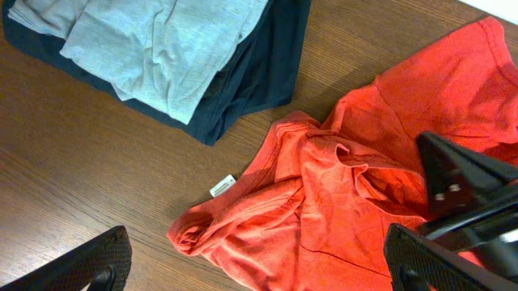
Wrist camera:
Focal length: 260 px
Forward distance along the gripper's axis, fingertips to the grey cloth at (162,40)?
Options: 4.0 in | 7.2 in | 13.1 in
7.2 in

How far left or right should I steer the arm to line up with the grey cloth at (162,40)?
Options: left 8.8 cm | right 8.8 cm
left 8.8 cm

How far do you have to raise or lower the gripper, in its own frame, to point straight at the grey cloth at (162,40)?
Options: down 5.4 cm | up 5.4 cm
up 5.4 cm

